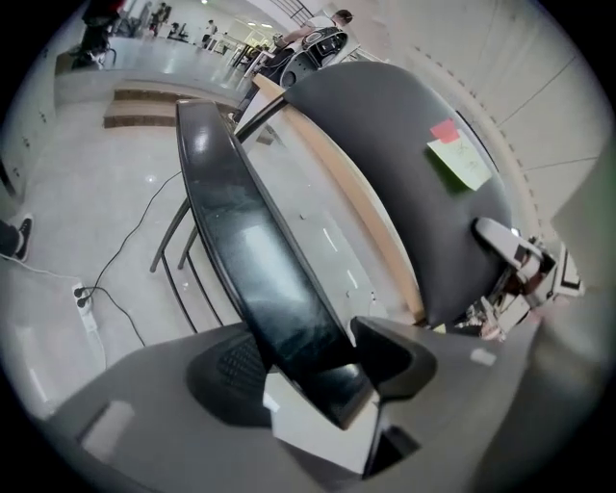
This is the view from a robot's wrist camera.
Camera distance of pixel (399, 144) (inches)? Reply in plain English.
Along the camera's viewing axis, pixel (399, 144) is 5.8 inches out.

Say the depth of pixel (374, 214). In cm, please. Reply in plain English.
Pixel (374, 214) has a depth from the camera of 19.9 centimeters.

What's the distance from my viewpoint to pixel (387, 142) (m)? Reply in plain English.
Relative to the camera, pixel (387, 142) sits at a depth of 0.152 meters.

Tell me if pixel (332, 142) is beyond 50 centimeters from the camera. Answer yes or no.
no

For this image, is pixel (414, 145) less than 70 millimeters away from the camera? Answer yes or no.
no

